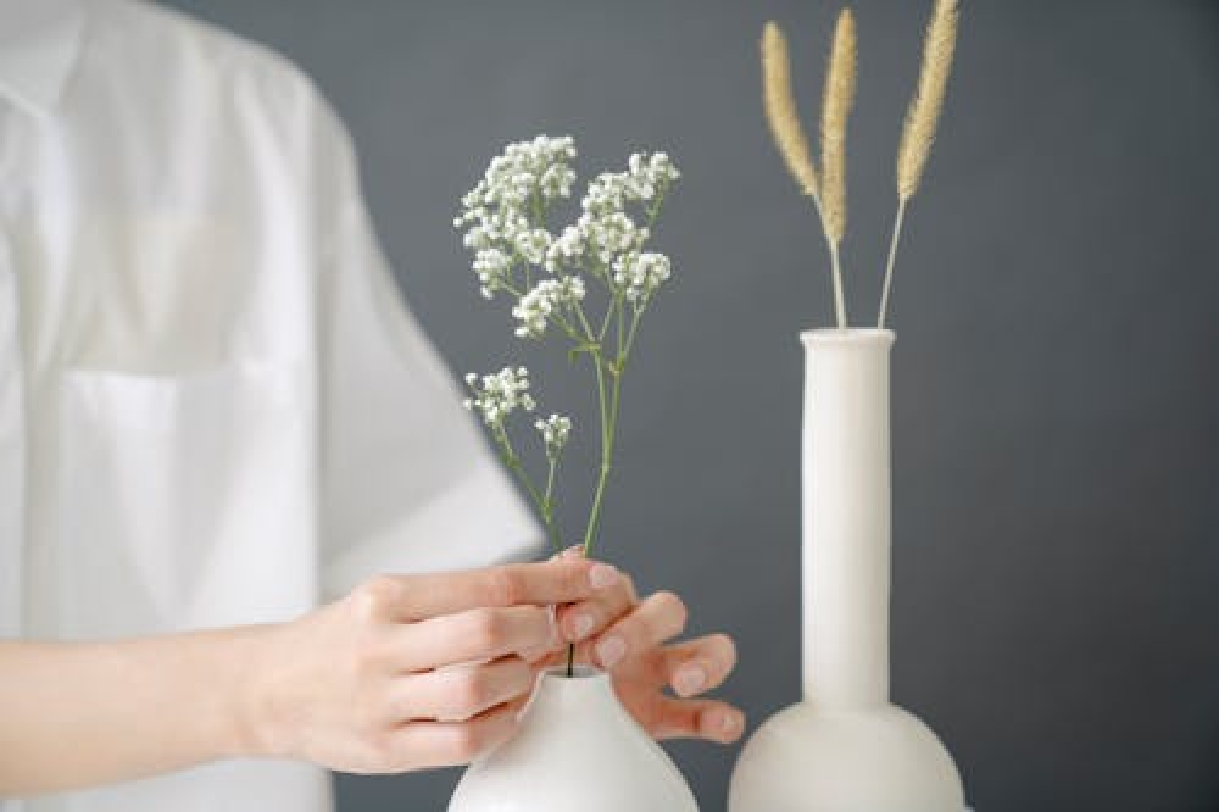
In reality, the vase neck @ (847, 515) is 1.4 in wide.
Of the shirt sleeve and the vase neck @ (847, 515), the more distant from the viewpoint is the shirt sleeve.
Between the vase neck @ (847, 515) and the shirt sleeve @ (393, 420), the distance is 10.7 in.
When the dried grass plume @ (837, 123) is compared to the vase neck @ (847, 515), the one with the greater longest dimension is the vase neck.
Along its longest axis, the flower cluster @ (561, 288) measures 6.0 in.
